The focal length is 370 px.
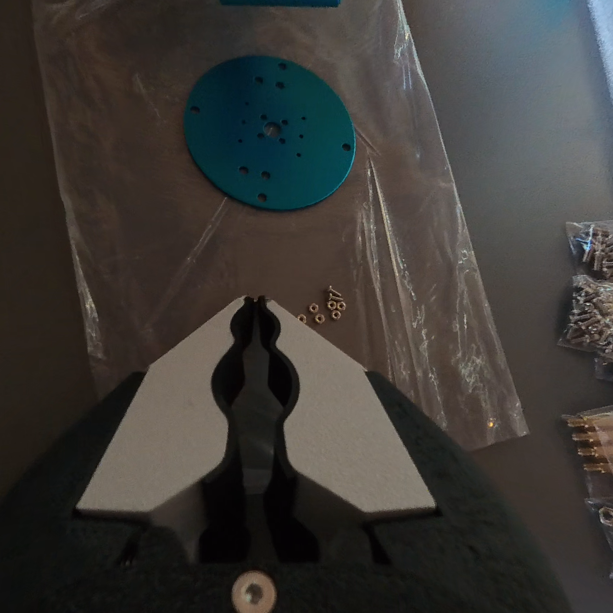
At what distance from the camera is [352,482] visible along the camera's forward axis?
67 mm

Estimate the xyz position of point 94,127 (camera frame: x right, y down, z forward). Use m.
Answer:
(-0.091, -0.075, 0.155)

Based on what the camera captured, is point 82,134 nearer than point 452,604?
No

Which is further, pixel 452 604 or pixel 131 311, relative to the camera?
pixel 131 311

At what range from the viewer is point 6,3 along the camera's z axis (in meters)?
0.16

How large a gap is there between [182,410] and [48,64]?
0.17m

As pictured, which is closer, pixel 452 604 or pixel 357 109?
pixel 452 604

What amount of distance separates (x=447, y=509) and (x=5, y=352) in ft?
0.48

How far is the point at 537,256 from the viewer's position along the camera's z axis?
8.01 inches

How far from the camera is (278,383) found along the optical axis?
0.10m

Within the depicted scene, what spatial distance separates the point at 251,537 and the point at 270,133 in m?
0.17

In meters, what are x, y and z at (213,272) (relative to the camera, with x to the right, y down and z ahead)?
(-0.040, -0.013, 0.152)

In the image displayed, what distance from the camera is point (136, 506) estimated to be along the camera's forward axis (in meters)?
0.06

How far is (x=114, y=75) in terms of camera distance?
6.46 inches

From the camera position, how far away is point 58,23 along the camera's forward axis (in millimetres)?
163

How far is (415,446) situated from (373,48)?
8.20 inches

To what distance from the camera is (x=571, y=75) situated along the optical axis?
0.25 m
